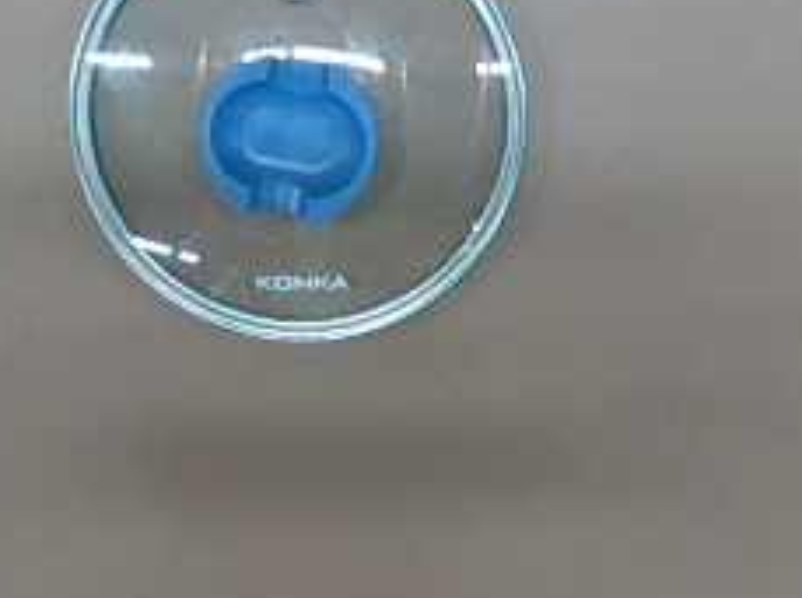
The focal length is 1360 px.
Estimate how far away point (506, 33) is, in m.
0.508
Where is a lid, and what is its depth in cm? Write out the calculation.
Position in the image: (295, 166)
Edge pixels: (75, 113), (523, 113)
Apparent size = 523 - 75 = 448 px
Real size ≈ 16.9 cm
Distance = focal length * real size / apparent size = 1360 * 16.9 / 448 = 51.3 cm
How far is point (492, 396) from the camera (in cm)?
55.4
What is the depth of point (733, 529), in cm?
57.5
